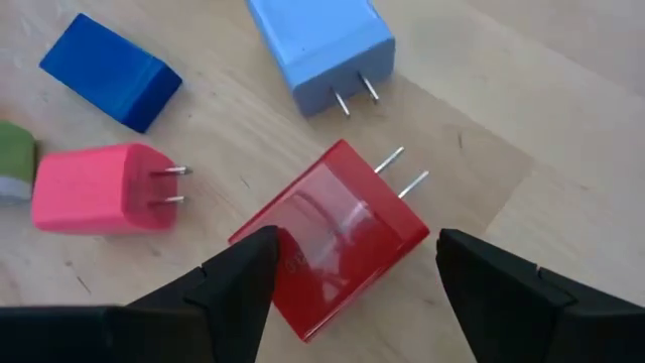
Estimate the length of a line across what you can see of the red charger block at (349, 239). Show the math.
Physical size ≈ 4.0 cm
Endpoints: (297, 179), (380, 274)
Size in the image = √((380 − 297)² + (274 − 179)²) = 126 px
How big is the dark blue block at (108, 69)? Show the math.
Physical size ≈ 5.4 cm
Endpoints: (62, 37), (163, 107)
Size in the image = √((163 − 62)² + (107 − 37)²) = 123 px
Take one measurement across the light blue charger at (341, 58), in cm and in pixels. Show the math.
Physical size ≈ 4.6 cm
Endpoints: (275, 58), (393, 58)
Size in the image = 393 − 275 = 118 px
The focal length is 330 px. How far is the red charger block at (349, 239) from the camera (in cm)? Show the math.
Distance = focal length × physical size / size in the image = 330 × 4.0 / 126 = 10.5 cm
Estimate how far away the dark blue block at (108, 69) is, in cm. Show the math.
Distance = focal length × physical size / size in the image = 330 × 5.4 / 123 = 14.5 cm
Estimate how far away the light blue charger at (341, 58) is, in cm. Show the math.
Distance = focal length × physical size / size in the image = 330 × 4.6 / 118 = 12.9 cm
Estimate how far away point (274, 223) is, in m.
0.107
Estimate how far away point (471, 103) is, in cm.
13.4
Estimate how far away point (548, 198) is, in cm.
12.3
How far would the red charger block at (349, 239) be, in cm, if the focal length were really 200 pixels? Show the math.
Distance = focal length × physical size / size in the image = 200 × 4.0 / 126 = 6.3 cm
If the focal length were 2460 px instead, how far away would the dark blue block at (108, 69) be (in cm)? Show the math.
Distance = focal length × physical size / size in the image = 2460 × 5.4 / 123 = 108.0 cm
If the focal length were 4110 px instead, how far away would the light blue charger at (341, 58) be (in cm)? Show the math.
Distance = focal length × physical size / size in the image = 4110 × 4.6 / 118 = 160.2 cm
